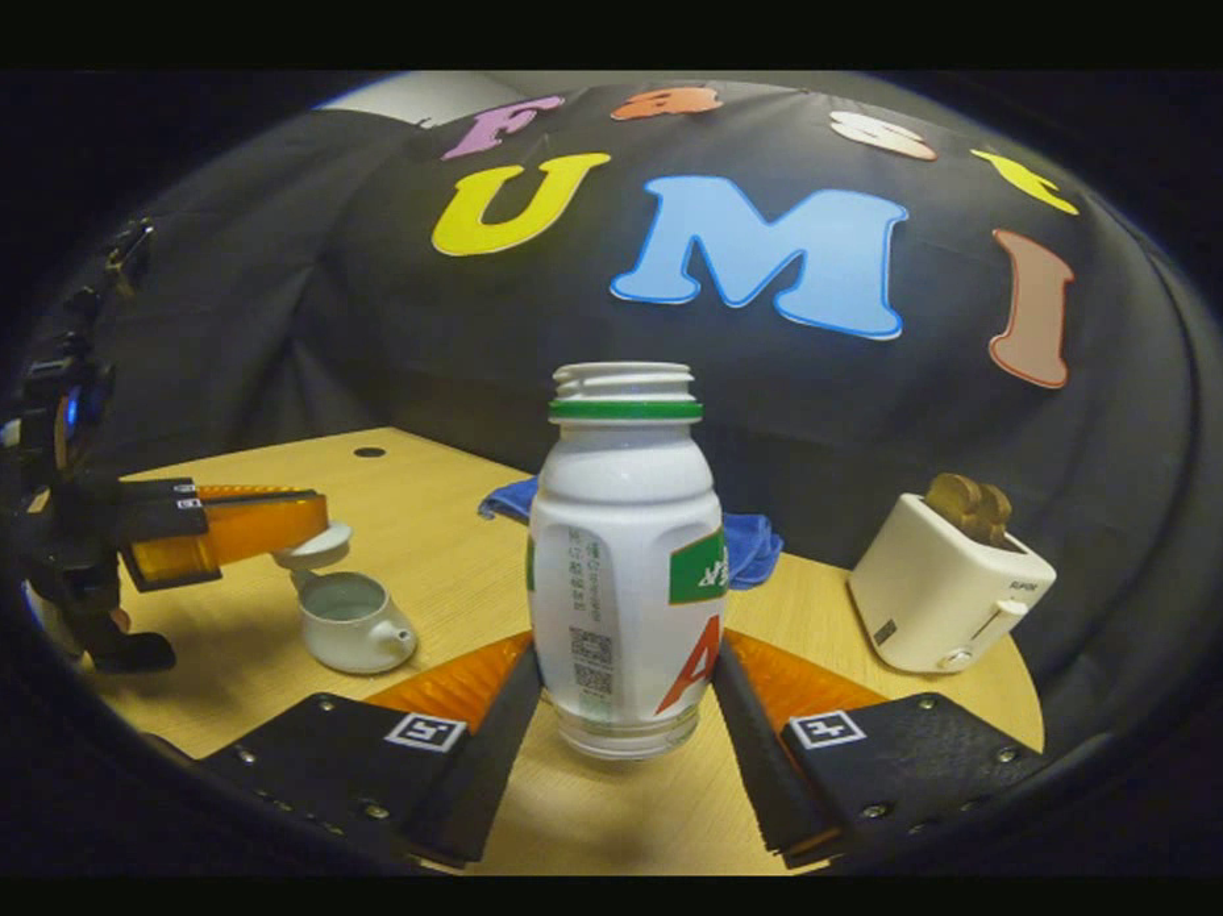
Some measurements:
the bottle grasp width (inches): 2.0
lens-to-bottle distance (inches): 3.8
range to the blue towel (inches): 17.0
